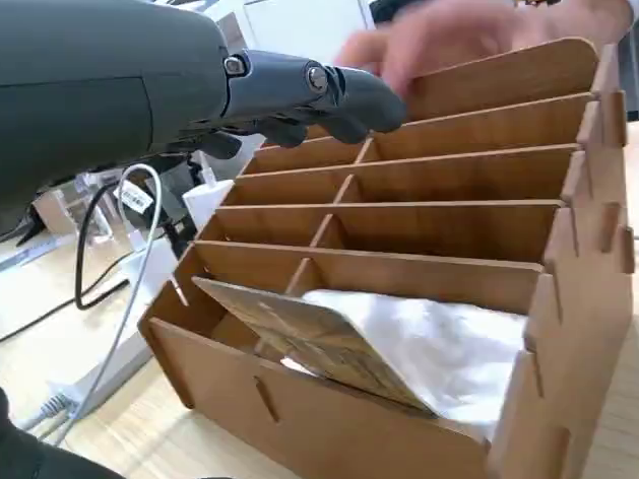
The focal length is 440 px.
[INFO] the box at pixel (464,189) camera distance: 0.199 m.
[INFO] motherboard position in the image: Not in view.
